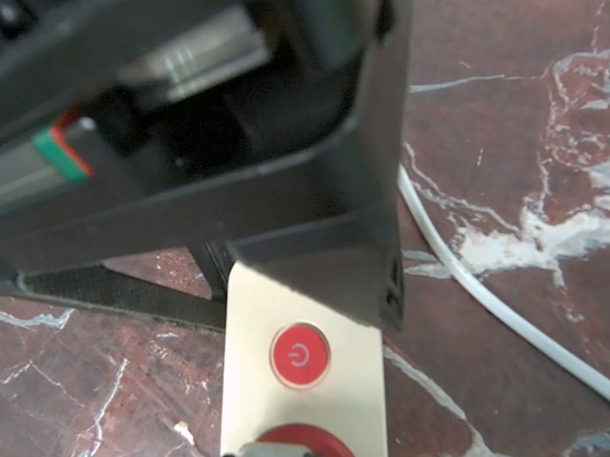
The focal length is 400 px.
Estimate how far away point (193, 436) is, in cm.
14.3
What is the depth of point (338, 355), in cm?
11.3
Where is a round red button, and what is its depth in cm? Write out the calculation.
Pixel: (299, 355)
Edges: (275, 372), (324, 339)
Span in pixels = √((324 − 275)² + (372 − 339)²) = 59 px
Physical span ≈ 1.6 cm
Depth = focal length × physical span / span in pixels = 400 × 1.6 / 59 = 10.8 cm
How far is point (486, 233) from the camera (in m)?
0.144
